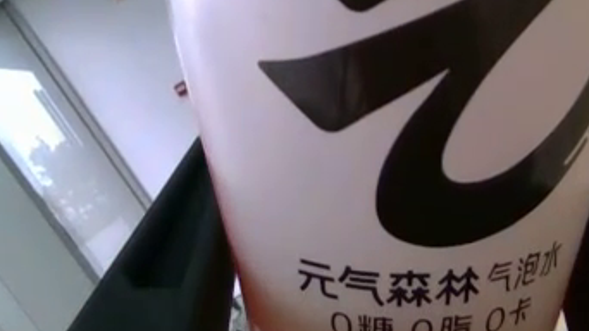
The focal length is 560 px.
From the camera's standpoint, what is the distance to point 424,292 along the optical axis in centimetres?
7.8

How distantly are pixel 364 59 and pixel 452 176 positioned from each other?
0.019 m

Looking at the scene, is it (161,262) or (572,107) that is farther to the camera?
(161,262)

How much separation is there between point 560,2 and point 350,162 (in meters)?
0.030

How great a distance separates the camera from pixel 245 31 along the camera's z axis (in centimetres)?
6.4

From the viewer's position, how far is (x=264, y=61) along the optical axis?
6.5cm

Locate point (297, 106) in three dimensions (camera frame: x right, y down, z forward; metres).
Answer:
(0.000, -0.007, 0.066)

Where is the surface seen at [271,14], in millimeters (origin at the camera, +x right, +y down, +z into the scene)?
(-2, -16, 61)

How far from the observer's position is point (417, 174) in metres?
0.068

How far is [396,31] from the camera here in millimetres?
59

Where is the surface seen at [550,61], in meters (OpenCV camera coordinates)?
(0.029, -0.012, 0.061)

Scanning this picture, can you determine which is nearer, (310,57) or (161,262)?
(310,57)

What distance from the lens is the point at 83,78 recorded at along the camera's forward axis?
3.658 metres

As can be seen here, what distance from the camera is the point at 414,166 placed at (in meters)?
0.067

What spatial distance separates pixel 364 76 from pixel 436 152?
1.3 centimetres

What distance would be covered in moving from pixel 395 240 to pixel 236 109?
0.026m

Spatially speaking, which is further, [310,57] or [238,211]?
[238,211]

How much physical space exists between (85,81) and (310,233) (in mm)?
3854

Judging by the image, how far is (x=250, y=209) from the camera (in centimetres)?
8.0

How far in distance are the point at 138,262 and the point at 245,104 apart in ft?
0.109

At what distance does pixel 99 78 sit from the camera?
3.647 metres
